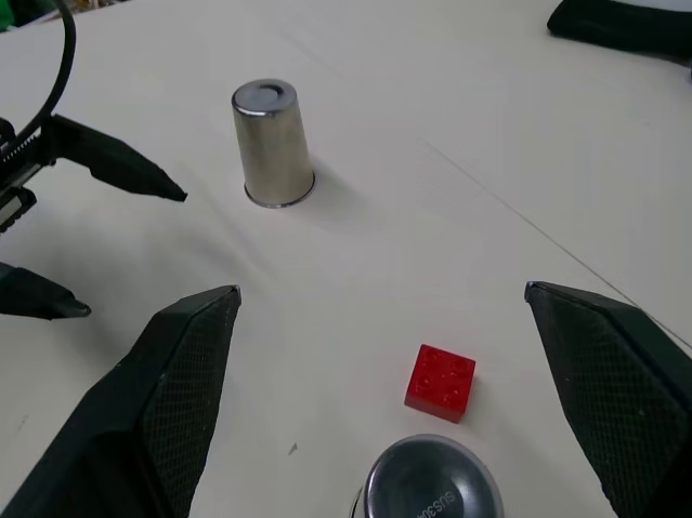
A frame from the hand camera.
1. Locate any cup and estimate the distance from the camera (inches). Format: JSON
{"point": [432, 485], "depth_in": 5.8}
